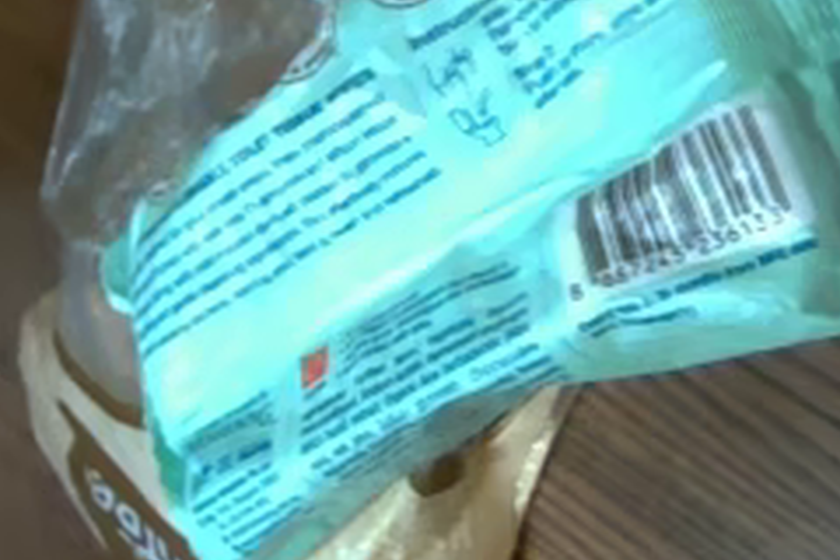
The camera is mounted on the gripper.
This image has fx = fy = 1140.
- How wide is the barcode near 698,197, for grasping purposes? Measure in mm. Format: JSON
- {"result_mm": 13}
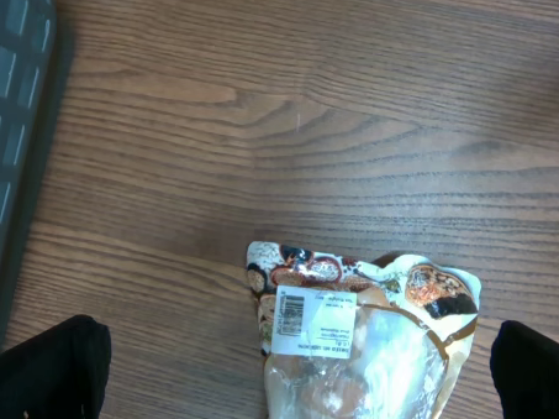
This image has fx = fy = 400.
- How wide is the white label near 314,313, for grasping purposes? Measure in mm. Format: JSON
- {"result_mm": 48}
